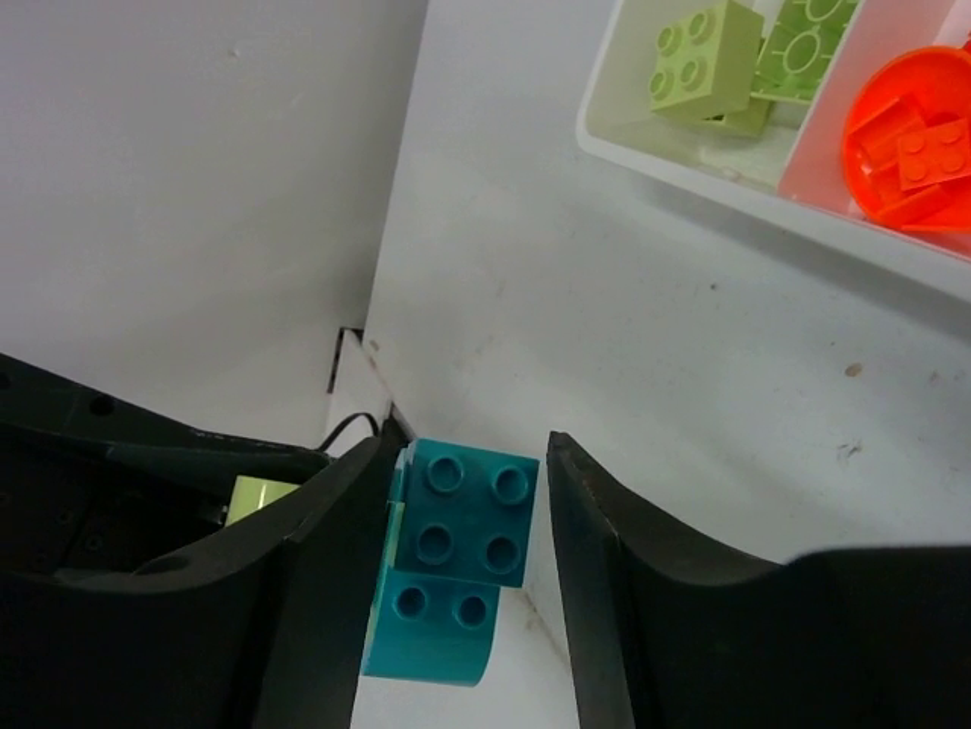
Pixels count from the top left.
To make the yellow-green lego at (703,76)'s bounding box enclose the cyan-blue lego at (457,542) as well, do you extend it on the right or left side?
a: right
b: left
b
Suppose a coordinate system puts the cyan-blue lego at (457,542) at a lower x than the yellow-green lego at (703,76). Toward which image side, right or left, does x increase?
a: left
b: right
b
